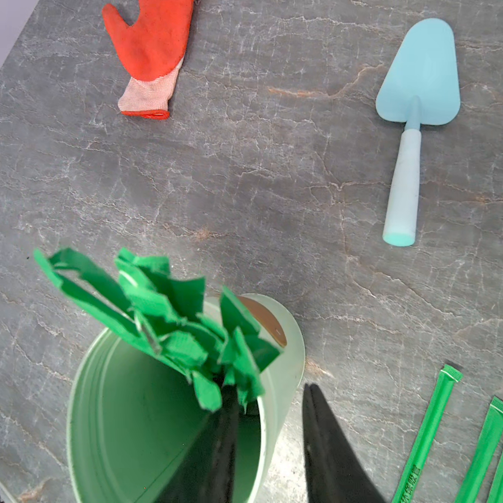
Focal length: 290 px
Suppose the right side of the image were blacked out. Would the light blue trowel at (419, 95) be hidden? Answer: Yes.
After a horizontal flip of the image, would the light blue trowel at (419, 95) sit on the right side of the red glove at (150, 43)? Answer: No.
